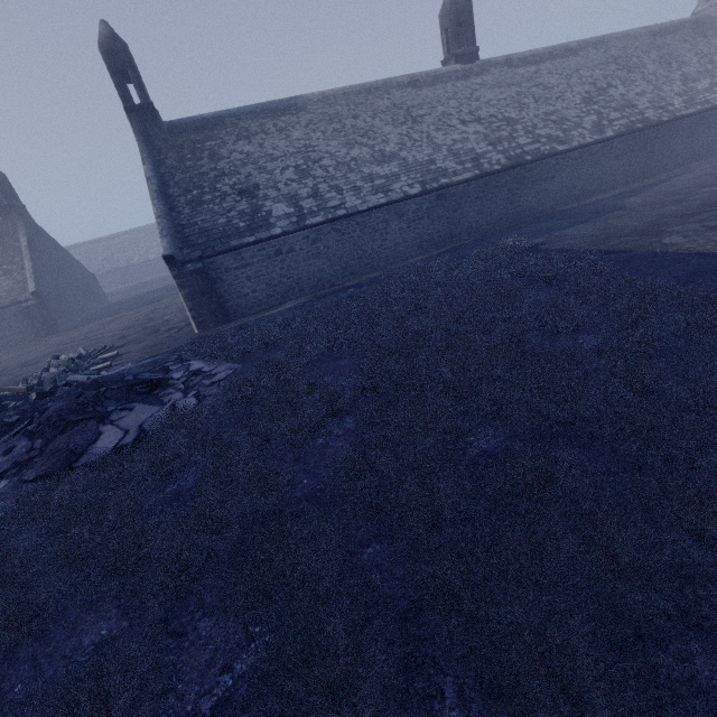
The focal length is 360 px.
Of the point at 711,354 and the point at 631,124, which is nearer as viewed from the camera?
the point at 711,354

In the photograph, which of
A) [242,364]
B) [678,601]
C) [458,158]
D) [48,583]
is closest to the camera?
[678,601]

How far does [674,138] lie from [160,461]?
3110cm

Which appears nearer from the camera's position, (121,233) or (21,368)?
(21,368)

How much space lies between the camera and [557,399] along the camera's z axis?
462 cm

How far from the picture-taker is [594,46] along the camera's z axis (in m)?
24.5

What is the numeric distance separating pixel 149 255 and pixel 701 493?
261ft

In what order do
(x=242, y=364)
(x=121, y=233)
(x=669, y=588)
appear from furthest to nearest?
(x=121, y=233)
(x=242, y=364)
(x=669, y=588)

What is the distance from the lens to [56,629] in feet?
12.9

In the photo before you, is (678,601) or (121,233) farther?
(121,233)

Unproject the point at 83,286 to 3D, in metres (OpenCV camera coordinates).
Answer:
(-26.40, -6.94, 34.41)

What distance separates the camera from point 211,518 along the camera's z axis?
4488 millimetres

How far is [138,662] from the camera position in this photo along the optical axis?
3.10 meters

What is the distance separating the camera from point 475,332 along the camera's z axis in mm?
7340

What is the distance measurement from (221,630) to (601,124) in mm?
27359

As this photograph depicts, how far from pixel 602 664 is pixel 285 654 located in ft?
7.04

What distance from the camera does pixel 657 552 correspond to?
2.84m

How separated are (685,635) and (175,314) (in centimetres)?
2318

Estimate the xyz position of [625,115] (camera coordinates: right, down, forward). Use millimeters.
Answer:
(15407, -13986, 20672)

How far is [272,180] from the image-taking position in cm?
1658

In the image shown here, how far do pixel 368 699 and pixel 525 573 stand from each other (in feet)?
4.84

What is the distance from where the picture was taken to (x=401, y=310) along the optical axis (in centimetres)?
1038

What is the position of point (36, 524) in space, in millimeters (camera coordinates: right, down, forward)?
(-4671, 2413, 5199)
